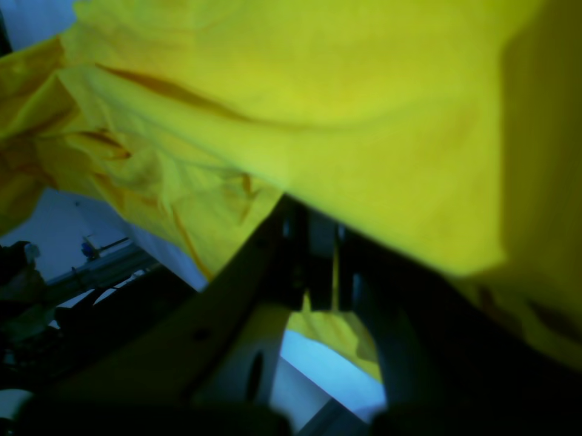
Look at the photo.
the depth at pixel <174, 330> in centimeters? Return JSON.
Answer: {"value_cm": 6.1}
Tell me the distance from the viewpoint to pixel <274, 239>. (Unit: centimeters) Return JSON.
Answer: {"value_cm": 8.5}
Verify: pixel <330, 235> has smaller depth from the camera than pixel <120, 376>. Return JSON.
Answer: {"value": false}
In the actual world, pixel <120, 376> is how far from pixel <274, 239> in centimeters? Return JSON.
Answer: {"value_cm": 4.3}
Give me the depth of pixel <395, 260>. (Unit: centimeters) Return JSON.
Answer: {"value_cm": 7.7}
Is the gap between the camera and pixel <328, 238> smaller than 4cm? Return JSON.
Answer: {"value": false}
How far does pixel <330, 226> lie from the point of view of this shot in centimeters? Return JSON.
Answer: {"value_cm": 9.2}
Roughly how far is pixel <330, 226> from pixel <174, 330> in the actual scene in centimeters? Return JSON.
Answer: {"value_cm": 4.7}
